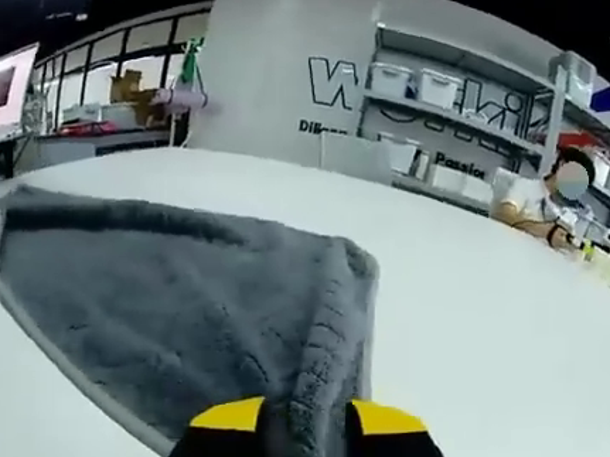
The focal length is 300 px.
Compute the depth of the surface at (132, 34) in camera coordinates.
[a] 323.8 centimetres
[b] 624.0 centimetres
a

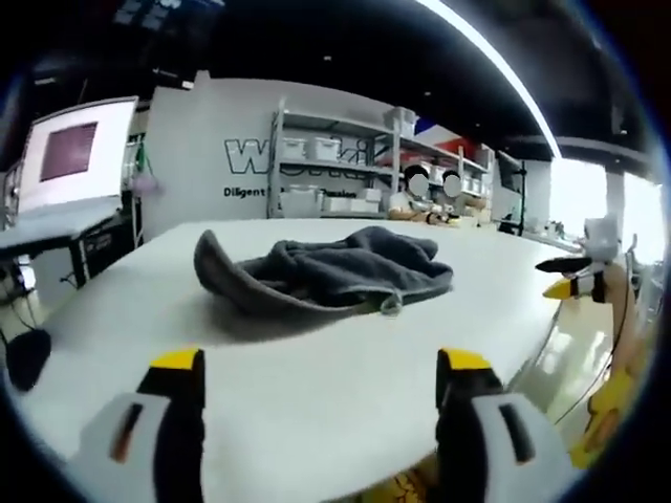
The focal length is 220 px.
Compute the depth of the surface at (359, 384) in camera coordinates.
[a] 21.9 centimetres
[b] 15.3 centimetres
b

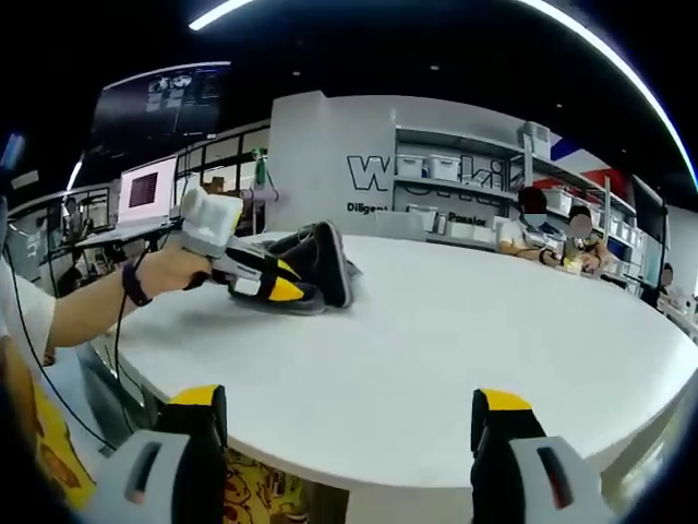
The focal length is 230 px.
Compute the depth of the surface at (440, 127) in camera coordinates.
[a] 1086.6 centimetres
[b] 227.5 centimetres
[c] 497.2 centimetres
b

